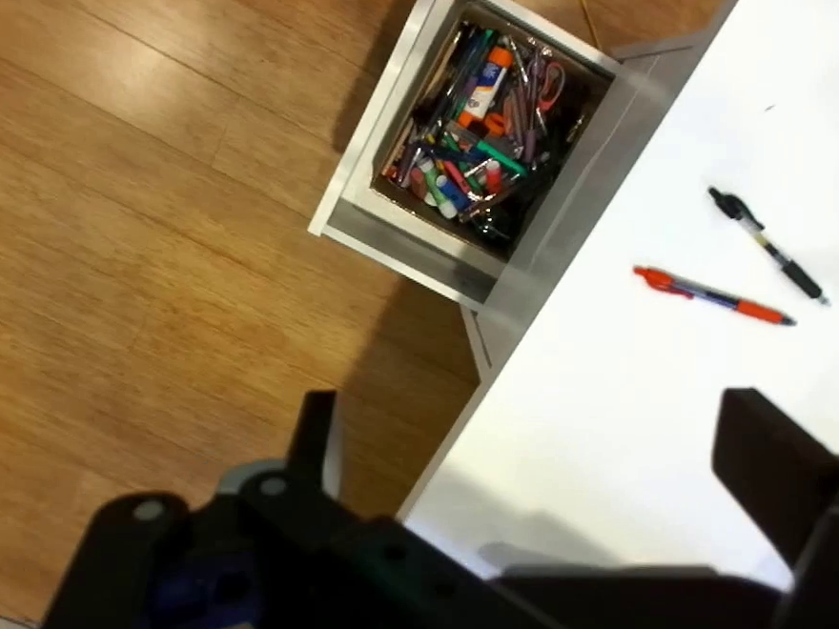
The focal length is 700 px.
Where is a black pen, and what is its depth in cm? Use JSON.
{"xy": [727, 202], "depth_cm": 52.9}
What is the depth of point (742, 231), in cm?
54.2
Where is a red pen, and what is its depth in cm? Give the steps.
Location: (660, 278)
Edge pixels: (634, 271), (792, 324)
Apparent span = sqrt((792 - 634)^2 + (324 - 271)^2) = 167 px
Actual span ≈ 13.7 cm
Depth = focal length * actual span / apparent span = 700 * 13.7 / 167 = 57.4 cm
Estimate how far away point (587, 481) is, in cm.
62.0
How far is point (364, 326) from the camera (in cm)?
133.9
